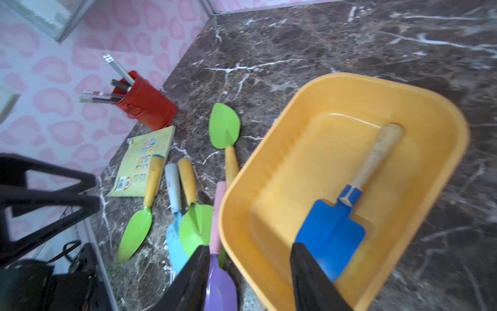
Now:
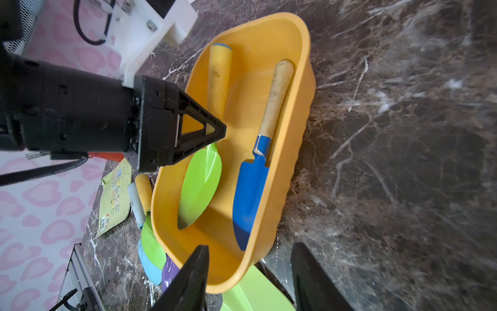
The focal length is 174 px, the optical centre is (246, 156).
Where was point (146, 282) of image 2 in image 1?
[167, 268]
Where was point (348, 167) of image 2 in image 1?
[439, 257]
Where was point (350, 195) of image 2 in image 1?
[436, 285]
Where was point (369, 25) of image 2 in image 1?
[493, 131]
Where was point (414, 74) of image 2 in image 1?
out of view
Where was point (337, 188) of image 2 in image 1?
[423, 273]
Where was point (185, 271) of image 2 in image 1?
on the gripper
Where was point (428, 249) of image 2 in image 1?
out of view
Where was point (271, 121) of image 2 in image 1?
[368, 177]
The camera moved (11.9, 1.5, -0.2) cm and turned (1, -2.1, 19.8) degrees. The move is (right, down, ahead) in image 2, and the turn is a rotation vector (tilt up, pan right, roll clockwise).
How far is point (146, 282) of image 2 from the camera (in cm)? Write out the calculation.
Match in image 1: (167, 268)
Lens distortion: small, but non-square pixels can throw off triangulation
Depth ≈ 30.7 cm
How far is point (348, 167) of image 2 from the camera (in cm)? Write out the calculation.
Match in image 1: (439, 257)
Lens distortion: small, but non-square pixels can throw off triangulation
Depth ≈ 16.2 cm
